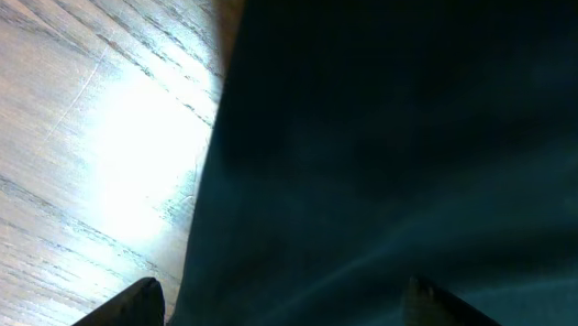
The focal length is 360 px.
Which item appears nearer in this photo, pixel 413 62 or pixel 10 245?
pixel 413 62

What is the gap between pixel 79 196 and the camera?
142 millimetres

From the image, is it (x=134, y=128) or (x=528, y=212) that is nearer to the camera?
(x=134, y=128)

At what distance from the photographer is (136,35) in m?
0.11

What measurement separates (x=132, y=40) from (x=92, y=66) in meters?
0.02

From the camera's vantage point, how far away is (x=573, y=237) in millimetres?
160

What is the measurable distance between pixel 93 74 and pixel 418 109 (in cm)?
11.3

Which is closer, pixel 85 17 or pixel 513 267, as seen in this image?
pixel 85 17

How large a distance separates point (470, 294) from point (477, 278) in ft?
0.04

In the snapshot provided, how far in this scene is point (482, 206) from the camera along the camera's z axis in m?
0.15

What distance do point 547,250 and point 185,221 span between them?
0.541 ft

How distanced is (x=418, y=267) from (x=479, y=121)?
0.07 m

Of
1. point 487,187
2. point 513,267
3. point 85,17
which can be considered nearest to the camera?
point 85,17

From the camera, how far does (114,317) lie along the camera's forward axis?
7.2 centimetres

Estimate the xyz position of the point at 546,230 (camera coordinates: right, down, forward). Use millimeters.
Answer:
(115, 30, 158)

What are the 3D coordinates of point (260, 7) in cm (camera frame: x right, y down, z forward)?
(-0.9, -4.8, 11.0)

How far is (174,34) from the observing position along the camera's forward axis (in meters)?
0.11

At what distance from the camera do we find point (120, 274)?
0.16 meters

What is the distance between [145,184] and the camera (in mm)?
140

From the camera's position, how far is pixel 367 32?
11.4 centimetres

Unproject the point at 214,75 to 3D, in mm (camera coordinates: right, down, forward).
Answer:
(-25, -30, 121)

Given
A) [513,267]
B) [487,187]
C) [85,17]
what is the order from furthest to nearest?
1. [513,267]
2. [487,187]
3. [85,17]

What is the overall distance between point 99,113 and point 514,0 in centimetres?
14.1
